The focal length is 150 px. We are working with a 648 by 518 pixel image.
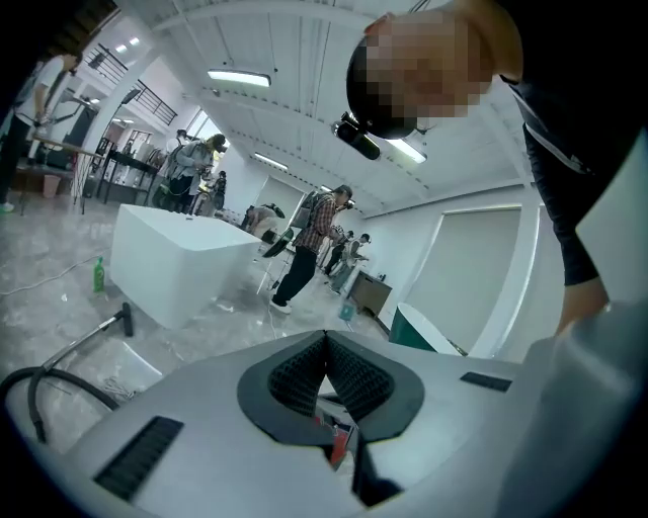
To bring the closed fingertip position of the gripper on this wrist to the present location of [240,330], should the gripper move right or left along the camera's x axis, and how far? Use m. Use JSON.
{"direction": "left", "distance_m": 0.690}

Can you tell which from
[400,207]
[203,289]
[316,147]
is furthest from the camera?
[400,207]

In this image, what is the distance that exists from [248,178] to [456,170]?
5.83 meters

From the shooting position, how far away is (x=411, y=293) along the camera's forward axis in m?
2.66

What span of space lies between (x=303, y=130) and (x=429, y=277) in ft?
12.89

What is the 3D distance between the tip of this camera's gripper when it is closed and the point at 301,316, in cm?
186.9

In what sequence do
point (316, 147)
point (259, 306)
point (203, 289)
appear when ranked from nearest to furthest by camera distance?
1. point (203, 289)
2. point (259, 306)
3. point (316, 147)

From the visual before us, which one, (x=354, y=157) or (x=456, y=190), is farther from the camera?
(x=354, y=157)

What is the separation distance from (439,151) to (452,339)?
2.73 meters

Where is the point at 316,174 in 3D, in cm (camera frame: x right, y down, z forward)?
(-23.3, -258.4, 441.9)

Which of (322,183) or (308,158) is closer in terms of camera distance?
(308,158)

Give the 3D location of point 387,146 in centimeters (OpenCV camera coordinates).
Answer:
(110.3, -194.6, 221.9)

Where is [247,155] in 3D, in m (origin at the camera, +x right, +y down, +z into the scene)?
(-2.654, -3.569, 4.440)

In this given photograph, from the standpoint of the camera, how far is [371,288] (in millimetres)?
2991

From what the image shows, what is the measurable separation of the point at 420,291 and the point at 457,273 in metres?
0.73

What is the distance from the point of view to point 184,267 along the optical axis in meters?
0.67

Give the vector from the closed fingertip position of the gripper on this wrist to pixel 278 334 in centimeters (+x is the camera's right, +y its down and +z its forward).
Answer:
(-42.3, 65.9, 119.3)

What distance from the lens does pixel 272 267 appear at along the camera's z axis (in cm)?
323.9

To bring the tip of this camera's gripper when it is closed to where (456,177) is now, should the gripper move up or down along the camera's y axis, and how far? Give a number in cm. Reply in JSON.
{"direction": "up", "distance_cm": 141.5}

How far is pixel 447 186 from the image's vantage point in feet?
7.53

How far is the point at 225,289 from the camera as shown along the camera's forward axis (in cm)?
140.2

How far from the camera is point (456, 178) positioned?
1972 mm

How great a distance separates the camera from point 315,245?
4.907ft

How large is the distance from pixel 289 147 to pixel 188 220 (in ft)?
12.36

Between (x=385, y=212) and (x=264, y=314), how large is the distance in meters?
4.48

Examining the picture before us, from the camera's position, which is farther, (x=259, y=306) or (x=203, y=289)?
(x=259, y=306)

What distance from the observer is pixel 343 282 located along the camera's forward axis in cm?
363.4
